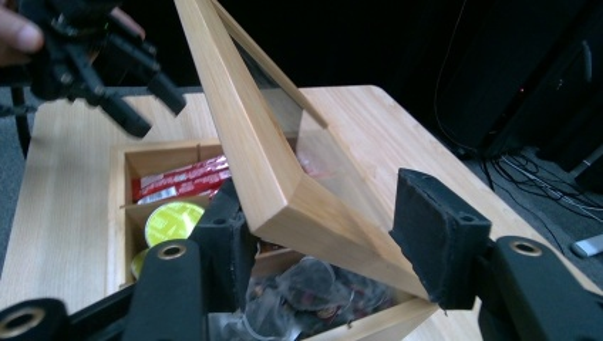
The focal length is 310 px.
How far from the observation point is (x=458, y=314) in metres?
0.318

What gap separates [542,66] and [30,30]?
1.662 metres

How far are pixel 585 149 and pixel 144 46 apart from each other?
2.275 m

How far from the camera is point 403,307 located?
0.232m

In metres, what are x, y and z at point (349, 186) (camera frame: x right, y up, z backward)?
(0.050, -0.017, -0.323)

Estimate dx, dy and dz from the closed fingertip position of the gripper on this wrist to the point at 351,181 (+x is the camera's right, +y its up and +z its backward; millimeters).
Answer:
(45, -5, -213)

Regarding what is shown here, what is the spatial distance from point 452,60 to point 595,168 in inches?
40.11

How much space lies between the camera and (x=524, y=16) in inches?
49.06

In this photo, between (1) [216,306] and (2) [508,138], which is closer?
(1) [216,306]

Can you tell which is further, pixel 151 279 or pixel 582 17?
pixel 582 17

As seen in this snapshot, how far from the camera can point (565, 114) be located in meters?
1.712

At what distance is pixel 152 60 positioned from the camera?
1.014ft

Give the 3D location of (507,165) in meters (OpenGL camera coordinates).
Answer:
(1.174, 0.028, -1.749)

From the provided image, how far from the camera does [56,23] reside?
24.0 centimetres

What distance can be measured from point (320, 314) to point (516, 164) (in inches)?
77.99

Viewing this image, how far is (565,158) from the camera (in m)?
1.819

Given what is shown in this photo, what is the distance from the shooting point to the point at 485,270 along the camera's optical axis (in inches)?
2.61

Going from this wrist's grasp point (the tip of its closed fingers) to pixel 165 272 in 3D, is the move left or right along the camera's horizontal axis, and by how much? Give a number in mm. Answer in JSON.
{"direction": "left", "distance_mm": 34}

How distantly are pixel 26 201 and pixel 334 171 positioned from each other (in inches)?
12.64

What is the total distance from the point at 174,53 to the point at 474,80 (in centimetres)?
136.0

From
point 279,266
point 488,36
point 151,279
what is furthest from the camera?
point 488,36

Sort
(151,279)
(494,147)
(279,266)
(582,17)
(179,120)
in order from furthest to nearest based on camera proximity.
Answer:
1. (494,147)
2. (582,17)
3. (179,120)
4. (279,266)
5. (151,279)

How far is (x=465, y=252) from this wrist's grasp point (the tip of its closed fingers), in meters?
0.053

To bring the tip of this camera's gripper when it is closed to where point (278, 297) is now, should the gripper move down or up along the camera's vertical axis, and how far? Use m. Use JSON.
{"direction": "down", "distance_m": 0.092}

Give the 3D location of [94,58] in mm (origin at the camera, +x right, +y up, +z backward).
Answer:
(-190, 103, -283)

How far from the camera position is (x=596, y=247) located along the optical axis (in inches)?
52.93

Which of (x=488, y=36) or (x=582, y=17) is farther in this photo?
(x=488, y=36)
